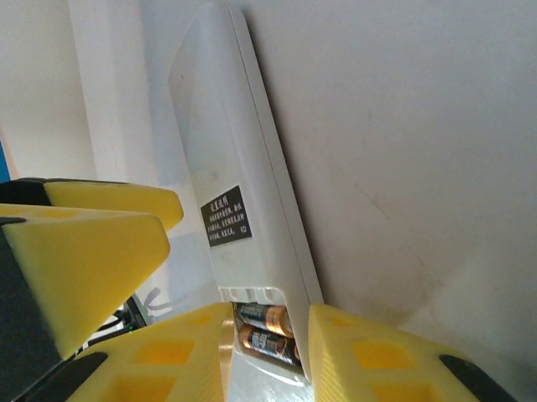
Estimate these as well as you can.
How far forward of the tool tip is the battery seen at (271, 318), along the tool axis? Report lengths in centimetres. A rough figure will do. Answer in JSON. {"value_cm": 1}
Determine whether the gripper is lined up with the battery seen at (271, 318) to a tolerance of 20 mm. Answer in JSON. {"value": true}
